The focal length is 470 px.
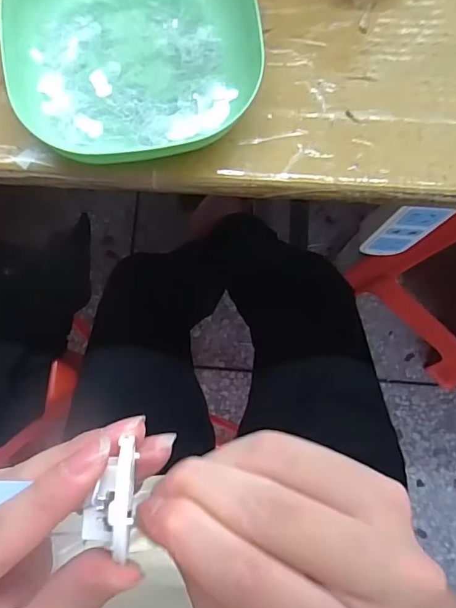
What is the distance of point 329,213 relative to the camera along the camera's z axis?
3.766 ft

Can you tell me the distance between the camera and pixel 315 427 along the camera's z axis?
0.514m

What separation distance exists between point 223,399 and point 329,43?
2.637 ft

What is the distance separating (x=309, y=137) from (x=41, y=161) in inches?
6.31

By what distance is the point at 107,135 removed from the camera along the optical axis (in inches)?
11.34

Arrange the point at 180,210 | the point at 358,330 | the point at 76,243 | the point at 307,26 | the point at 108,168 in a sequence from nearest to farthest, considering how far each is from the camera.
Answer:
the point at 108,168 → the point at 307,26 → the point at 358,330 → the point at 76,243 → the point at 180,210

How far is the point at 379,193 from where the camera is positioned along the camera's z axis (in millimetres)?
298

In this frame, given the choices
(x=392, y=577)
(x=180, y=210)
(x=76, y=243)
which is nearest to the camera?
(x=392, y=577)

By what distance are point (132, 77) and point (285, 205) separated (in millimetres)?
721

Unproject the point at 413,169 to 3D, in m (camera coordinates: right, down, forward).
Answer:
(0.107, -0.075, 0.300)

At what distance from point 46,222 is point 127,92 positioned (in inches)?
32.42

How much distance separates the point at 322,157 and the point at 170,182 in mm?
91

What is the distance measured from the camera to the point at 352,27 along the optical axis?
0.321 meters

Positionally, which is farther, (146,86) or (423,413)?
(423,413)

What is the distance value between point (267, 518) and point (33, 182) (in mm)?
247

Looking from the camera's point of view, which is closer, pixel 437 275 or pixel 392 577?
pixel 392 577

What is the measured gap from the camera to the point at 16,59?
27.9 centimetres

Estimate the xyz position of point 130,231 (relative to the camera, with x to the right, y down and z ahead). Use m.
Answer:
(-0.234, -0.162, 1.109)

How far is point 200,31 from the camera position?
31.0 centimetres

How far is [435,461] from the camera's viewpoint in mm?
1032

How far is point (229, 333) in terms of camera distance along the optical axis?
1.057 m

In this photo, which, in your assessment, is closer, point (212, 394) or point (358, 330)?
point (358, 330)

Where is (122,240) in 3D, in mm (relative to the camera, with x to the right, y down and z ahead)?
(-250, -141, 1101)
